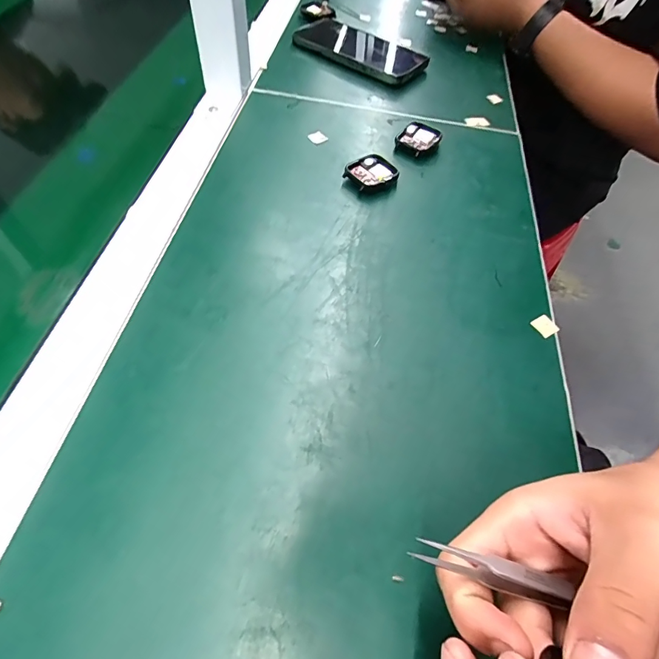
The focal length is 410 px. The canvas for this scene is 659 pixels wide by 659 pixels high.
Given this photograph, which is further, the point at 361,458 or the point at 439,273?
the point at 439,273

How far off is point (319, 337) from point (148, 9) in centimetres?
108.4

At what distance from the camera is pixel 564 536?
0.168 meters

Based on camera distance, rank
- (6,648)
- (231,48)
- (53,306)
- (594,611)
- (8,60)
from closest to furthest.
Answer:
(594,611)
(6,648)
(53,306)
(231,48)
(8,60)

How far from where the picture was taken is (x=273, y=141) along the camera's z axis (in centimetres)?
39.7

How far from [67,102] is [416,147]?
3.531 ft

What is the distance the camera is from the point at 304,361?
0.883 feet

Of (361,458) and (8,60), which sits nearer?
(361,458)

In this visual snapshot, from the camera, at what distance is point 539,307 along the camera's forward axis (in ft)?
1.024

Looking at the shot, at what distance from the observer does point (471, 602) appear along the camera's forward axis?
155mm

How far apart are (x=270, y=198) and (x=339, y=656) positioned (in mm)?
322

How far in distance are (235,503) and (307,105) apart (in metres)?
0.405

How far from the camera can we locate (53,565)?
195 mm

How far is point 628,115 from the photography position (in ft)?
1.910

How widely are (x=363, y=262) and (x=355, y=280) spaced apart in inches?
0.78

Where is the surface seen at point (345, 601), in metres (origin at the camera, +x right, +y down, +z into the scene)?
(0.008, 0.133, 0.200)

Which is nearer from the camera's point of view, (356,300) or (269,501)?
(269,501)

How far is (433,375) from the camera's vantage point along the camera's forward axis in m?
0.269

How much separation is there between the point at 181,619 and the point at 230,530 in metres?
0.041

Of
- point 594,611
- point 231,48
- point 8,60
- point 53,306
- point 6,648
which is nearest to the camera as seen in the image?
point 594,611

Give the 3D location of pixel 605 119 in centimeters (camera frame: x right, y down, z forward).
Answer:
(40.7, -31.0, 60.0)

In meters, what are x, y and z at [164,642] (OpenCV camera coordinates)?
(-0.075, 0.141, 0.184)

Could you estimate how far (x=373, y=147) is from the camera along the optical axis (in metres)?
0.407
